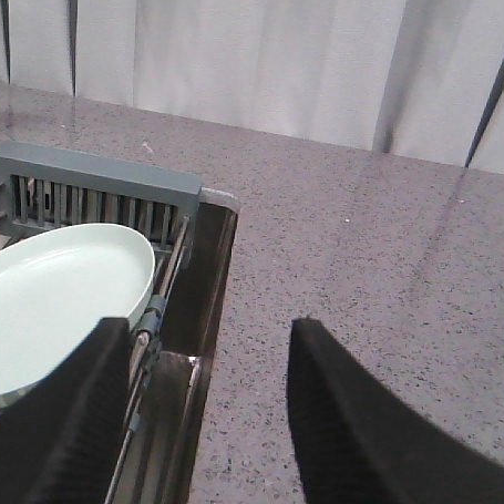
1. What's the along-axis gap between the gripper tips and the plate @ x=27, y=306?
It's 10.6 in.
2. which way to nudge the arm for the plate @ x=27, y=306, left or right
Should be left.
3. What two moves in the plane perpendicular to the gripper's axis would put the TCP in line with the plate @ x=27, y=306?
It's 5.5 in to the left and 5.6 in down.
